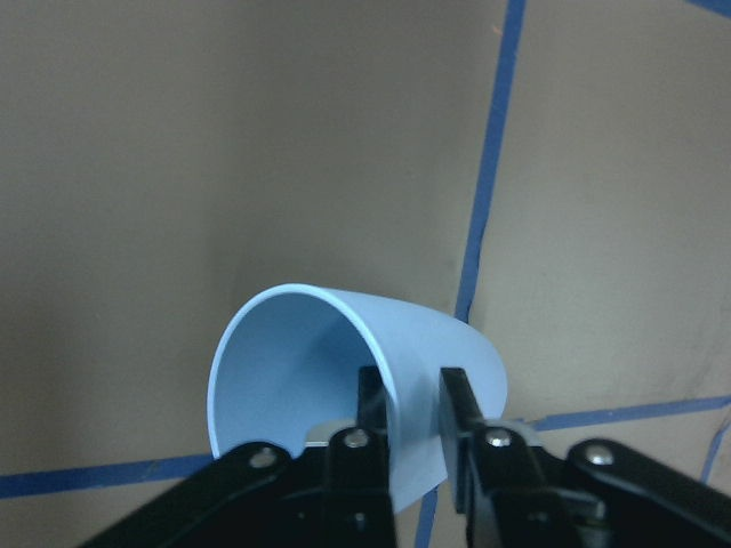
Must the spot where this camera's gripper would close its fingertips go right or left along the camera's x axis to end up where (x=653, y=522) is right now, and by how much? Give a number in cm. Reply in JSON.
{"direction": "right", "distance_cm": 3.5}

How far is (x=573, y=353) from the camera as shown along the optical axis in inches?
11.95

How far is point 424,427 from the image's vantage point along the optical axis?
15.2 centimetres

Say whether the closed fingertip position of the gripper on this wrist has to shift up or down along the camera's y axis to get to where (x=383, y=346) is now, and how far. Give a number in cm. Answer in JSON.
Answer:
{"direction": "up", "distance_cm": 1.8}

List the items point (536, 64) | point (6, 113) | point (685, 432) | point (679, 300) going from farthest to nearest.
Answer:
point (685, 432) → point (679, 300) → point (536, 64) → point (6, 113)

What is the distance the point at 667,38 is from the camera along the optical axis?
272mm

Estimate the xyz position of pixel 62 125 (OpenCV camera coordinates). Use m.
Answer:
(-0.104, -0.049, 0.177)

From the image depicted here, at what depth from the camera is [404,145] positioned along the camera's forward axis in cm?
22.8

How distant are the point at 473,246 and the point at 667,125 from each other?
0.133 meters

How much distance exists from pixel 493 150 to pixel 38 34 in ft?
0.593

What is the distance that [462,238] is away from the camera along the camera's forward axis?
0.252 m

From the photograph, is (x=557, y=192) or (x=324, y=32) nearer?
(x=324, y=32)

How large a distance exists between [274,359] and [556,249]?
16.0 cm

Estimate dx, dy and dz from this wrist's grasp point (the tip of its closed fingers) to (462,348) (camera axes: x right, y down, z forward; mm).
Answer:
(22, -10, 43)

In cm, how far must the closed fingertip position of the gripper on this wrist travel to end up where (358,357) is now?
7.6

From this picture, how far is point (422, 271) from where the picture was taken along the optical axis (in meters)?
0.248

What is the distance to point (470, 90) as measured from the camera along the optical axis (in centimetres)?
23.4

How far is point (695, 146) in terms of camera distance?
0.986ft

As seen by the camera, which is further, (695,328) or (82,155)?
(695,328)

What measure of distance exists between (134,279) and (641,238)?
10.32 inches

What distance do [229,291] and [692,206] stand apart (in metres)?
0.268

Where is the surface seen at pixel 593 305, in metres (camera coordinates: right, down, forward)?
(0.123, 0.019, 0.300)

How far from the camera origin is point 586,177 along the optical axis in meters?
0.274

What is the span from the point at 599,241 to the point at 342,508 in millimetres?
247

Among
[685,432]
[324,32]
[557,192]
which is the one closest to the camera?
[324,32]

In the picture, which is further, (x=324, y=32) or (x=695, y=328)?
(x=695, y=328)

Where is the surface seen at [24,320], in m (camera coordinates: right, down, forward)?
(-0.123, 0.017, 0.187)
